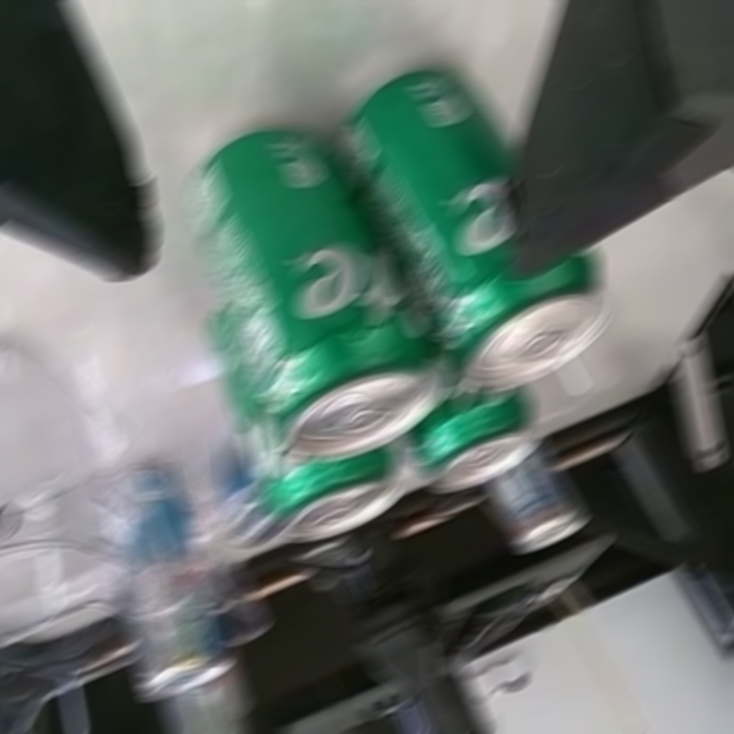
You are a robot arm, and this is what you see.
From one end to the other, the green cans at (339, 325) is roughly 0.128 m.
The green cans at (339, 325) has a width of 0.060 m.
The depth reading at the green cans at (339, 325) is 0.210 m.
